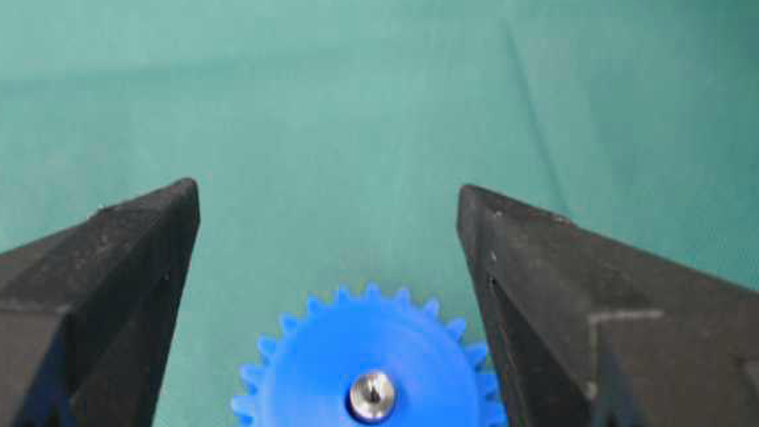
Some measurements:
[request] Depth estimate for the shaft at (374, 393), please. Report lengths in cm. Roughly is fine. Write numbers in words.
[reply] twenty-three centimetres
